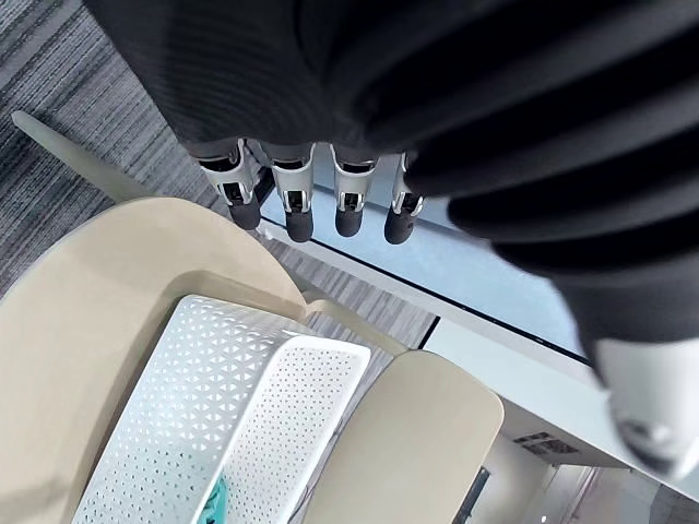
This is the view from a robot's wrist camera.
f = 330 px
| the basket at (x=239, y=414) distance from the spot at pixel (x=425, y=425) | 312 mm. |
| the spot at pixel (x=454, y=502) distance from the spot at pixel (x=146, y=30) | 569 mm. |
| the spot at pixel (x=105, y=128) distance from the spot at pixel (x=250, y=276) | 505 mm. |
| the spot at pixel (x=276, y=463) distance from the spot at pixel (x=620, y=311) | 510 mm. |
